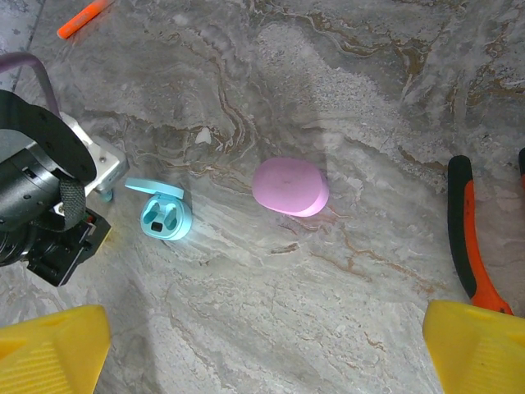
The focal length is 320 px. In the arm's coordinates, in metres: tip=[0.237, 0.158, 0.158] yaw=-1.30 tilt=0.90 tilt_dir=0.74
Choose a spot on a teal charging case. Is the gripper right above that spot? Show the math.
Teal charging case: pixel (166, 219)
Going straight down, the gripper lands at: (375, 310)
Offset right in the image ≈ -0.178 m
Offset up in the image ≈ 0.086 m
Image right, in the arm's axes = (cos(yaw), sin(yaw)) = (cos(-1.30), sin(-1.30)) = (0.267, -0.964)
Image up, in the arm's axes = (-sin(yaw), cos(yaw)) = (0.964, 0.267)
Move = offset right · image right + offset up · image up = -0.178 · (0.267, -0.964) + 0.086 · (0.964, 0.267) = (0.035, 0.195) m
New position = tip + move = (0.237, 0.158) + (0.035, 0.195) = (0.272, 0.353) m
Length of the move = √(0.035² + 0.195²) = 0.198 m
Lined up (within 0.02 m)? 0.198 ≥ 0.02, so no
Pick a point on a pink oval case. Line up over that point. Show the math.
Pink oval case: pixel (290, 186)
Going straight down, the gripper lands at: (375, 310)
Offset right in the image ≈ -0.042 m
Offset up in the image ≈ 0.086 m
Image right, in the arm's axes = (cos(yaw), sin(yaw)) = (cos(-1.30), sin(-1.30)) = (0.267, -0.964)
Image up, in the arm's axes = (-sin(yaw), cos(yaw)) = (0.964, 0.267)
Move = offset right · image right + offset up · image up = -0.042 · (0.267, -0.964) + 0.086 · (0.964, 0.267) = (0.072, 0.063) m
New position = tip + move = (0.237, 0.158) + (0.072, 0.063) = (0.309, 0.221) m
Length of the move = √(0.072² + 0.063²) = 0.096 m
Already lined up (within 0.02 m)? 0.096 ≥ 0.02, so no
